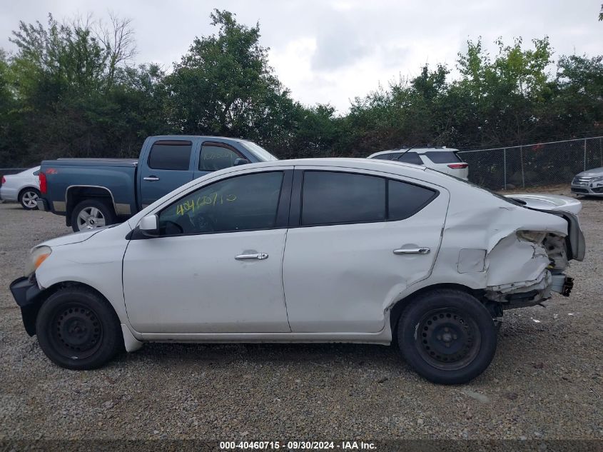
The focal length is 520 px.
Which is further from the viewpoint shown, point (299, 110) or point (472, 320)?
point (299, 110)

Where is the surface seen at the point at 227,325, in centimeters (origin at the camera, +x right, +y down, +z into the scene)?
(-57, 77, 405)

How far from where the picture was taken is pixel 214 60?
66.4 ft

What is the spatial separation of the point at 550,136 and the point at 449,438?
20.1m

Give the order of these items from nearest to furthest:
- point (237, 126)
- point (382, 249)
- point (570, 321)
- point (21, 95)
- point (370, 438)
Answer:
point (370, 438)
point (382, 249)
point (570, 321)
point (237, 126)
point (21, 95)

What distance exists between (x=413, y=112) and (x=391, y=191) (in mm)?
18022

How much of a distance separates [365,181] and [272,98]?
17.5 m

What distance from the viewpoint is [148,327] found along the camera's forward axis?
4160 millimetres

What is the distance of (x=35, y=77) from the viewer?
26.5 meters

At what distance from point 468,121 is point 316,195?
1870cm

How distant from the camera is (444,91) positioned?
2267cm

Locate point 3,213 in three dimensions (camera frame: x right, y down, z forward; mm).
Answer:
(-9307, -402, 16391)

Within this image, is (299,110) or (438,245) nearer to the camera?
(438,245)

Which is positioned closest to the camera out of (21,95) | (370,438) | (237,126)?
(370,438)

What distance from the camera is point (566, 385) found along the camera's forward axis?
3.81 meters

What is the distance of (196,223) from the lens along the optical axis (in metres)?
4.23

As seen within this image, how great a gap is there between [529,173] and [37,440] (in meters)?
18.9

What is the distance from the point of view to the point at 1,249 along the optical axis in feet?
32.1

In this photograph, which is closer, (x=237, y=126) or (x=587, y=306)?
(x=587, y=306)

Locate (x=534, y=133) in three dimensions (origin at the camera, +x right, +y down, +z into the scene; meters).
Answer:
(9.11, -3.63, 20.53)

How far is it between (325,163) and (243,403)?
192 centimetres

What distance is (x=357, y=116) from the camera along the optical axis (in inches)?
873

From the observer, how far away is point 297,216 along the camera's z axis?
4.06m
